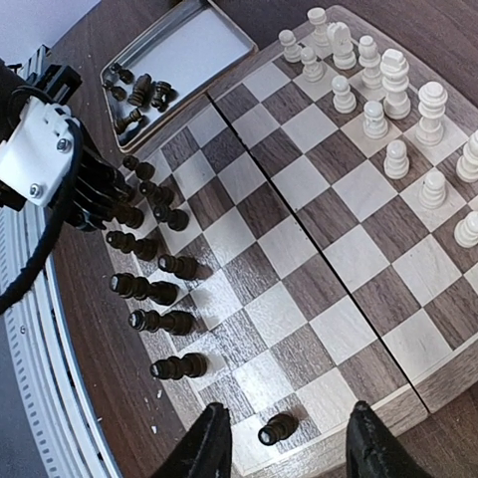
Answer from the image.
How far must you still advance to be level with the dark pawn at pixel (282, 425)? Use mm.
That'd be 52 mm.
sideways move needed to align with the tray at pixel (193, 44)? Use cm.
Probably 10.2 cm to the left.
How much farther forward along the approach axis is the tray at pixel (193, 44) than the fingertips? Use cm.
32.4 cm from the fingertips.
